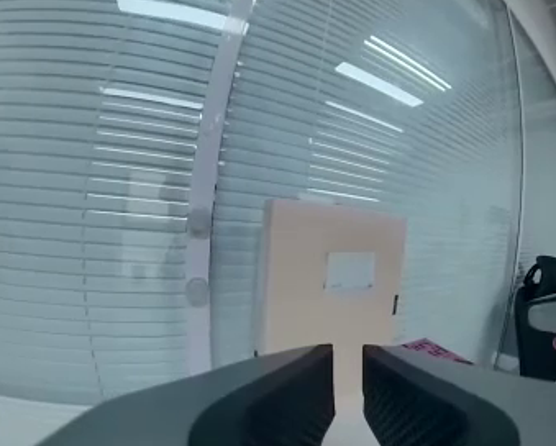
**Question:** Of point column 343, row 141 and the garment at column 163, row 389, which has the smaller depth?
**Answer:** no garment in this image

**Question:** Need depth of point column 450, row 9 from the camera. (Unit: cm)
**Answer:** around 53.2 cm

**Question:** Locate any box with one point.
**Answer:** column 330, row 282

